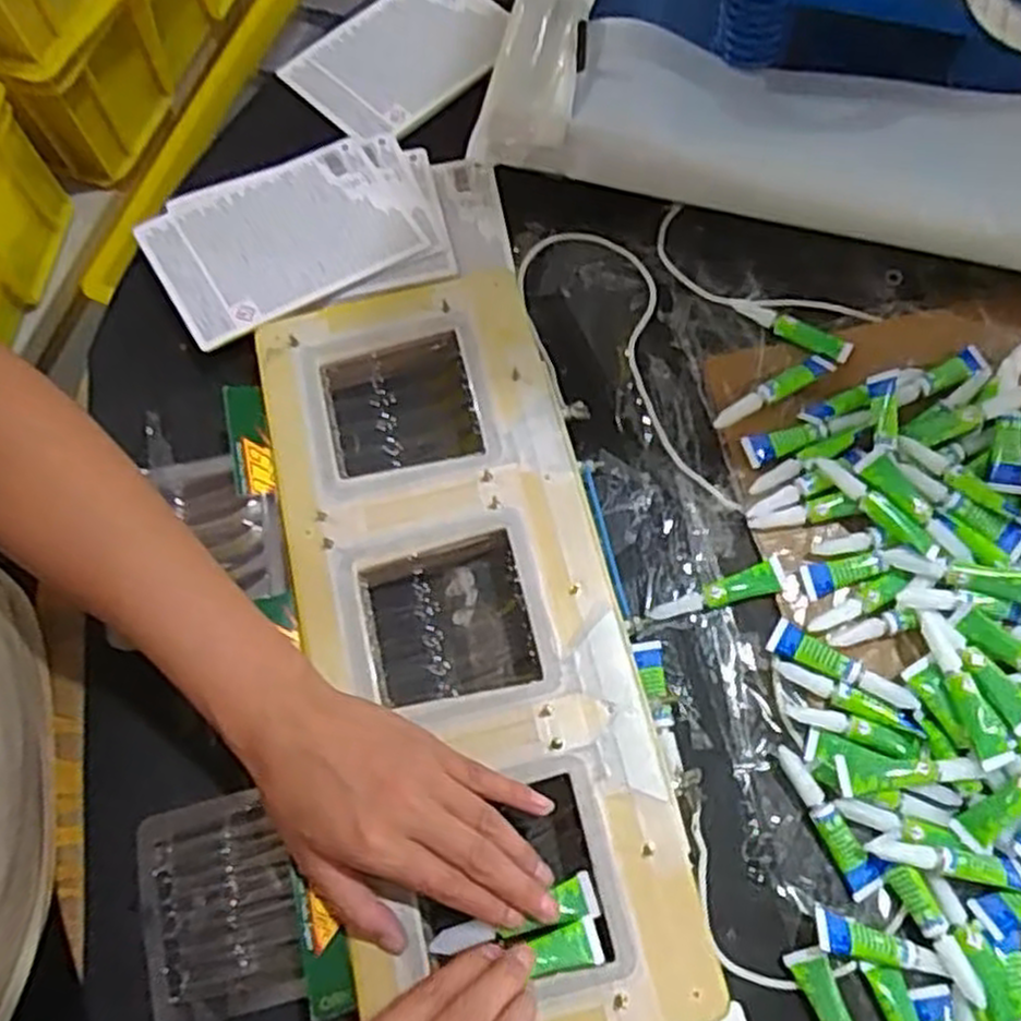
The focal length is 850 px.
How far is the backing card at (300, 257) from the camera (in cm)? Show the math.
Endpoints: (163, 288), (414, 173)
True size ≈ 18.9 cm
Apparent size = √((414 − 163)² + (288 − 173)²) = 276 px
Depth = focal length × true size / apparent size = 850 × 18.9 / 276 = 58.2 cm
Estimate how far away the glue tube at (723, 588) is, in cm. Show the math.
Endpoints: (652, 621), (781, 567)
True size ≈ 8.1 cm
Apparent size = √((781 − 652)² + (621 − 567)²) = 140 px
Depth = focal length × true size / apparent size = 850 × 8.1 / 140 = 49.2 cm
